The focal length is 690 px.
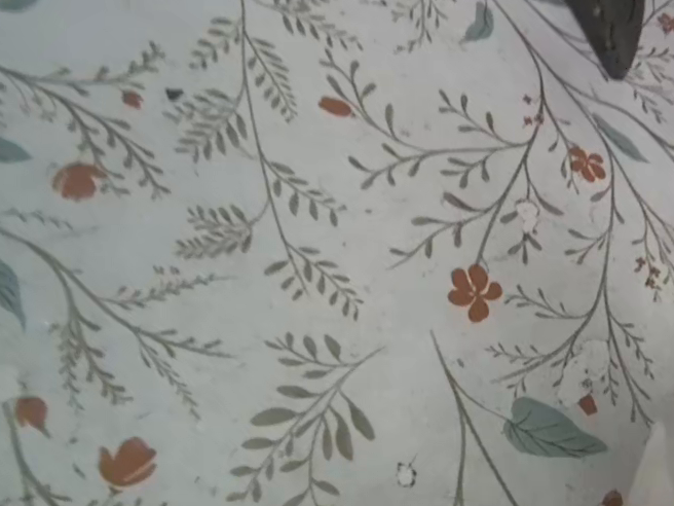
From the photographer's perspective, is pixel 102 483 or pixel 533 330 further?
pixel 533 330

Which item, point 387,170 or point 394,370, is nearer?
point 394,370

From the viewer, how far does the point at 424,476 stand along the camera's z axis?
19.0cm

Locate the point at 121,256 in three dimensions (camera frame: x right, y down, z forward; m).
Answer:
(-0.055, 0.002, 0.221)

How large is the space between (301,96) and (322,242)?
56 millimetres

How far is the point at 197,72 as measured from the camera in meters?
0.260

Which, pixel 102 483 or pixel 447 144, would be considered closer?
pixel 102 483

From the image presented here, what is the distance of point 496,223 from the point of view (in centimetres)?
23.9

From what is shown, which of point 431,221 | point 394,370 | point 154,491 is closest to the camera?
point 154,491

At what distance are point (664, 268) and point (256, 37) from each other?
165 mm

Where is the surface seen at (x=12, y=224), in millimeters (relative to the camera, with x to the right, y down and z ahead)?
(-81, -5, 224)

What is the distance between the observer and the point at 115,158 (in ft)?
0.783

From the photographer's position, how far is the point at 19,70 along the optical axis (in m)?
0.253

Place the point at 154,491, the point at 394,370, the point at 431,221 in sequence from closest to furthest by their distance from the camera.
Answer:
the point at 154,491 < the point at 394,370 < the point at 431,221

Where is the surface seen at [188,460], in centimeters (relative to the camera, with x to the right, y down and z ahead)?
(-3.5, 5.0, 19.0)

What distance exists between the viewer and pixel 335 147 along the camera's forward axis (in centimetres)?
24.9

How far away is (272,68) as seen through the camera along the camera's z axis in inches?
10.43

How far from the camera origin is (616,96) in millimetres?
280

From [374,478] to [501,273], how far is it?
7.8 cm

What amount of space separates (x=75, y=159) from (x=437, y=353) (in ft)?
0.381

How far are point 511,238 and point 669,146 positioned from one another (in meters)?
0.092

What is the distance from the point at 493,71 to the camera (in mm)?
278

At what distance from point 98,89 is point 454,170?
0.111 metres
